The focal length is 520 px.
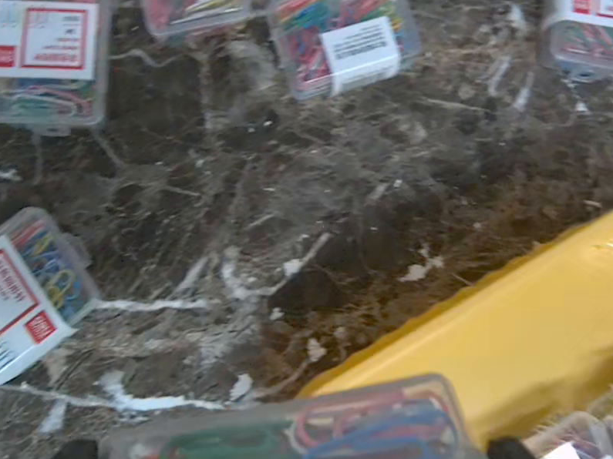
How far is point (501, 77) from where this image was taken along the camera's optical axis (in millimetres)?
286

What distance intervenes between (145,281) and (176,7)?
0.13 meters

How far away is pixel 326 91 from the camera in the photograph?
0.26 m

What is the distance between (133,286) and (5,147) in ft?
0.30

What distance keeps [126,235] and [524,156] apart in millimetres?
214

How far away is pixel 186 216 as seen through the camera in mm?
258

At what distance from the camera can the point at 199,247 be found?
258mm

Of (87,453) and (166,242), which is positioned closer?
(87,453)

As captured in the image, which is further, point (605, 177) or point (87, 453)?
point (605, 177)

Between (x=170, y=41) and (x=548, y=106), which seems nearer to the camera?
(x=170, y=41)

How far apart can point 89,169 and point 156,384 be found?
0.10 meters

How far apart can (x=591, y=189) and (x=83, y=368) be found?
276 millimetres

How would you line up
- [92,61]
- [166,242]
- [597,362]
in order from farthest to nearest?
1. [597,362]
2. [166,242]
3. [92,61]

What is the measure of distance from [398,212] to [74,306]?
0.16 meters

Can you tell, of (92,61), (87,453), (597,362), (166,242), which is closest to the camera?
(87,453)

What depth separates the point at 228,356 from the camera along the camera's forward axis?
256mm

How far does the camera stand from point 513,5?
0.953ft

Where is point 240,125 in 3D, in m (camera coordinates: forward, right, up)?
(0.265, -0.035, 0.052)

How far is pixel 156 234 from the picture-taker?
0.26 meters

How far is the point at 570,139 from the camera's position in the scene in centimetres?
28.9

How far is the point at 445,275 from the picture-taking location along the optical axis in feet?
0.90

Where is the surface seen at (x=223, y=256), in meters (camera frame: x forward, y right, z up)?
(0.259, -0.042, -0.011)

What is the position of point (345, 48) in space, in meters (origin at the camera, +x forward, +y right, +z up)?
(0.249, 0.019, 0.084)
